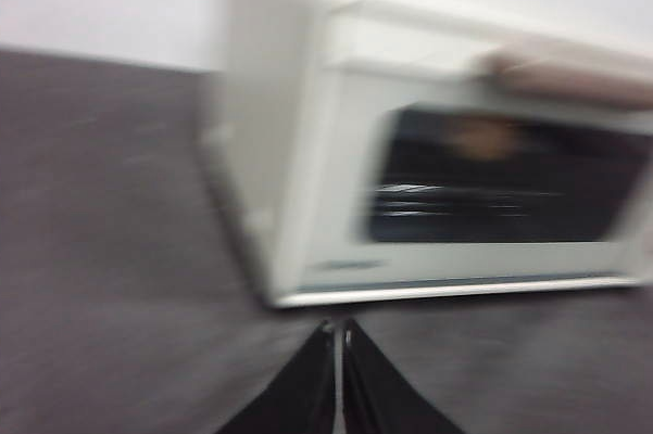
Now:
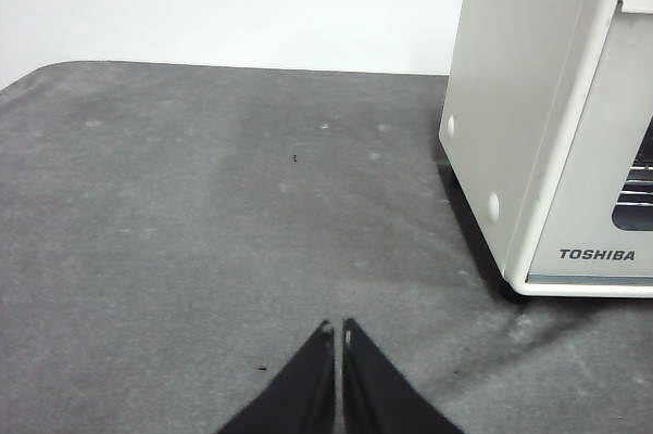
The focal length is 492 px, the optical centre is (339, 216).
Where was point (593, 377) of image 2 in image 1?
hidden
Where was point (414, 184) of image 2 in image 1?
[186, 192]
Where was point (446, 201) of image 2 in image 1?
[215, 210]
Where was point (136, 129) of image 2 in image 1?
out of view
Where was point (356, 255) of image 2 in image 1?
[118, 275]
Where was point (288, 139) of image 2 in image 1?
[34, 136]
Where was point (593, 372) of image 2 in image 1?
hidden
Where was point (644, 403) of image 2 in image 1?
hidden
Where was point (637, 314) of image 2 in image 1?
[380, 311]
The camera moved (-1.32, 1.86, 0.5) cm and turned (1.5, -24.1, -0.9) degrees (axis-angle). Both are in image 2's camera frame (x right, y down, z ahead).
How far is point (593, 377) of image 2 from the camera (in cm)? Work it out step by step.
Match in image 1: hidden, so can't triangulate
Depth by eye ≈ 26.3 cm
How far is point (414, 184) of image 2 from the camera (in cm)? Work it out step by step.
Match in image 1: (186, 192)
Lens distortion: small
With the camera's turn undone = (186, 192) rotated by (-1.5, 24.1, 0.9) degrees = (398, 205)
Parallax in y = 205 - 184 = 21 px
Pixels from centre = 205 - 216 = -11 px
Depth = (focal length * move down - pixels from centre * move ahead) / parallax = (492 * 1.86 - (-11) * 0.5) / 21 = (915.12 - (-5.5)) / 21 = 920.62 / 21 = 43.8 cm
